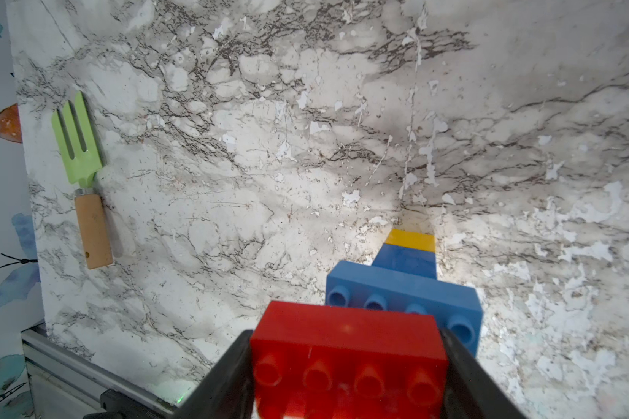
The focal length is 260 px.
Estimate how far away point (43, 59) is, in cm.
31.2
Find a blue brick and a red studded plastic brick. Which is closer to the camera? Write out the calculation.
Blue brick: at (371, 287), depth ≈ 9.9 cm
Red studded plastic brick: at (348, 366), depth ≈ 7.0 cm
Depths: 7.0 < 9.9
Answer: red studded plastic brick
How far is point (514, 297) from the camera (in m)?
0.179
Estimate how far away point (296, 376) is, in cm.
7.2
